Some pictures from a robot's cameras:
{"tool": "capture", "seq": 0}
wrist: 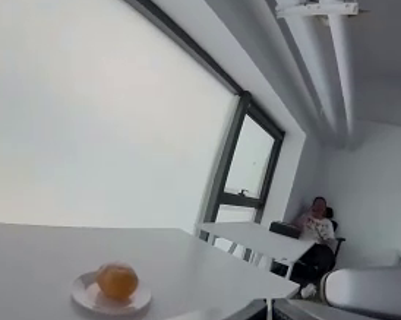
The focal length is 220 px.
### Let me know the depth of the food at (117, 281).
About 0.35 m.

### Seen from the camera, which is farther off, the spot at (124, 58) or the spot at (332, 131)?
The spot at (332, 131).

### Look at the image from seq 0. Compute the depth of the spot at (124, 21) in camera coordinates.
About 1.01 m.

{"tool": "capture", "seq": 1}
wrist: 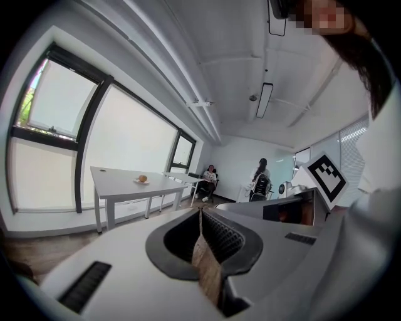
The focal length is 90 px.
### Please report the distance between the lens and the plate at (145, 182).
About 0.75 m.

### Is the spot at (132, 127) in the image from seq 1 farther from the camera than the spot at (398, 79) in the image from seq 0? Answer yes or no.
No.

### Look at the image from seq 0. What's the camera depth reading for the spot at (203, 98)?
About 1.48 m.

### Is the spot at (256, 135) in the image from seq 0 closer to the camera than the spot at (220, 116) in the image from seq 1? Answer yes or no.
Yes.

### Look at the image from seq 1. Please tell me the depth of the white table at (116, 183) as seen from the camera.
About 0.51 m.

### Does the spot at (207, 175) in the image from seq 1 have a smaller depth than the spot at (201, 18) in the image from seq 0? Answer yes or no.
No.

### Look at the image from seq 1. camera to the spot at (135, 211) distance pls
About 1.17 m.

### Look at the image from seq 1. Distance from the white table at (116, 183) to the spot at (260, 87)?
About 2.95 m.

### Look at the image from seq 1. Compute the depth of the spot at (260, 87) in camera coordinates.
About 1.65 m.

